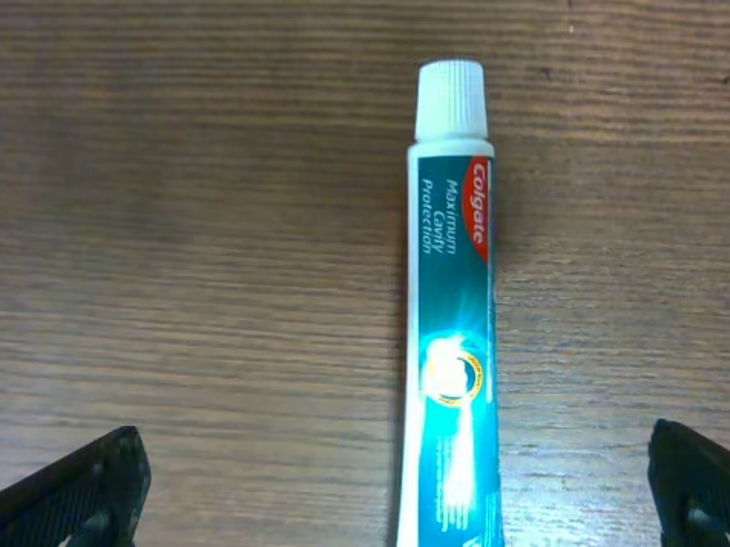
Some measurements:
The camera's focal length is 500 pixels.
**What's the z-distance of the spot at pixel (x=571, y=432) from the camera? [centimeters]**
14.5 cm.

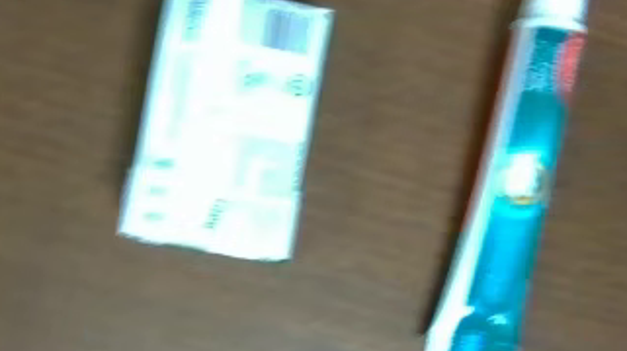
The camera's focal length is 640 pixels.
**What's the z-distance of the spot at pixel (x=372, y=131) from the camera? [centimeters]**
25.0 cm.

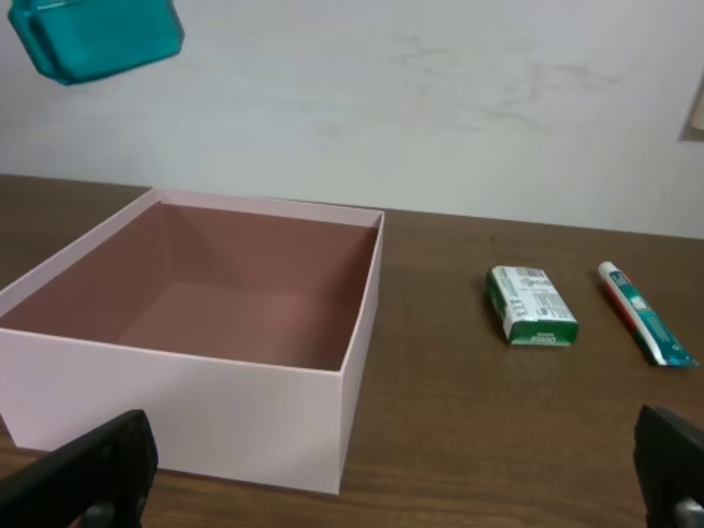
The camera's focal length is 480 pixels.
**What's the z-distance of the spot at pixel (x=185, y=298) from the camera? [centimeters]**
42.6 cm.

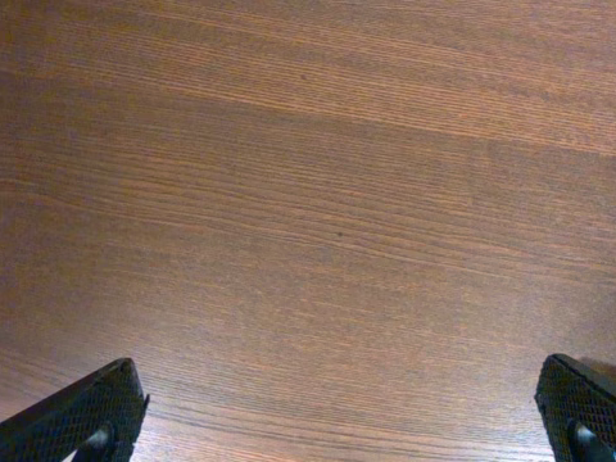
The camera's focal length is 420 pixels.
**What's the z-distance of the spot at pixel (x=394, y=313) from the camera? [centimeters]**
32.1 cm.

